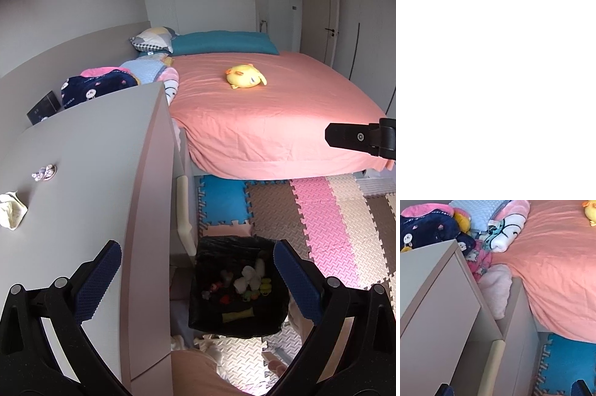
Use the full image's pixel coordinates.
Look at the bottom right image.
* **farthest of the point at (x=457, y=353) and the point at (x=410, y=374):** point at (x=457, y=353)
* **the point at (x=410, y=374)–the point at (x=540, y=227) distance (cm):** 84
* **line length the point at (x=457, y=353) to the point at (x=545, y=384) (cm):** 63
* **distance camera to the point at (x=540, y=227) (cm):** 96
